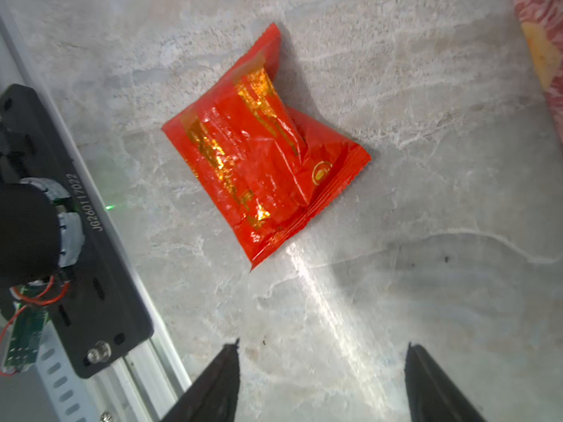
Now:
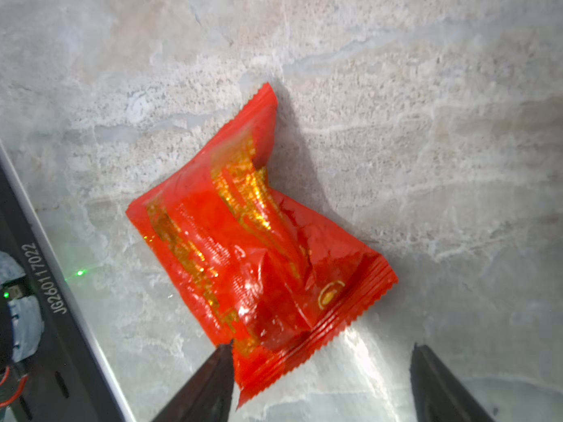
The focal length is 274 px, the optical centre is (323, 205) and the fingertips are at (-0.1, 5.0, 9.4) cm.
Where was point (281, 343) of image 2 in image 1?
[284, 218]
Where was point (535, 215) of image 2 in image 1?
[467, 105]
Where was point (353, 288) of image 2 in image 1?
[338, 171]
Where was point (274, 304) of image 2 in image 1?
[279, 181]
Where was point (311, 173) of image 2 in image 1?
[306, 91]
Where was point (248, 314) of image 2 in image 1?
[259, 192]
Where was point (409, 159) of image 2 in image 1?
[378, 73]
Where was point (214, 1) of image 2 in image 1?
out of view
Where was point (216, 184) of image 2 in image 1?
[237, 89]
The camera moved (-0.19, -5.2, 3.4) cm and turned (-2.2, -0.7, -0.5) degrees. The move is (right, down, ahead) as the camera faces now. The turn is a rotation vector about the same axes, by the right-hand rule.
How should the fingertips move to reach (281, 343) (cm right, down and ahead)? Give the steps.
Same point in image 1: (284, 218)
Lens distortion: small
With the camera's turn undone = (284, 218) rotated by (2.2, 0.7, 0.5) degrees = (287, 207)
Disparity in y = 207 - 343 = -136 px
Pixels from centre = 207 - 205 = 2 px
Depth = (focal length * move down - pixels from centre * move ahead) / disparity = (274 * (-5.2) - 2 * 3.4) / (-136) = (-1424.8 - 6.8) / (-136) = -1431.6 / (-136) = 10.5 cm
Right of the camera ≈ -1.6 cm
Down from the camera ≈ 5.0 cm
From the fingertips = (right, down, depth) - fingertips = (-1.6, 5.0, 10.5) - (-0.1, 5.0, 9.4) = (-1.5, 0.0, 1.1) cm
Between the fingers? maybe
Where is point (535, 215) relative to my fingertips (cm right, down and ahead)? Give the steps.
Same point in image 1: (467, 105)
Lens distortion: small, but non-square pixels can throw off triangulation
Depth by eye ≈ 9.4 cm
Right of the camera = (x - centre x) * depth / focal length = (535 - 323) * 9.4 / 274 = 7.3 cm
Down from the camera = (y - centre y) * depth / focal length = (215 - 205) * 9.4 / 274 = 0.3 cm
From the fingertips = (right, down, depth) - fingertips = (7.3, 0.3, 9.4) - (-0.1, 5.0, 9.4) = (7.4, -4.7, 0.0) cm
Between the fingers? no
